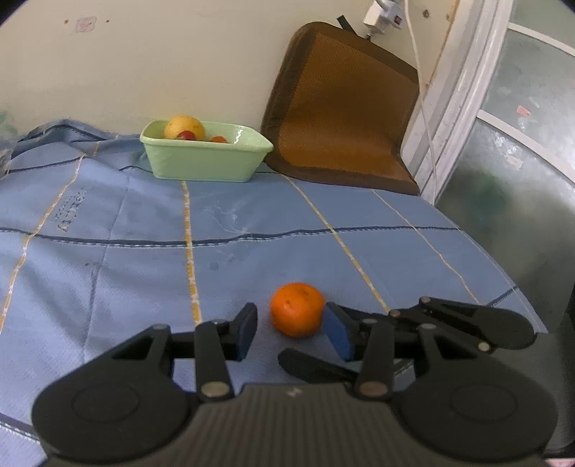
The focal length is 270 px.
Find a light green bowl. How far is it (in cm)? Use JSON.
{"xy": [174, 159], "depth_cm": 27.4}
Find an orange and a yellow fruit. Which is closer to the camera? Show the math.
Orange: pixel (296, 305), depth ≈ 15.4 cm
Yellow fruit: pixel (180, 124), depth ≈ 32.7 cm
Comparison: 15.4 < 32.7
Closer: orange
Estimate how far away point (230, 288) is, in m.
0.19
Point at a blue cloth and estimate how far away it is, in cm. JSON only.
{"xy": [102, 273], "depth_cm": 15.7}
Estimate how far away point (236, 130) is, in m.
0.42
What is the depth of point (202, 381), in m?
0.06
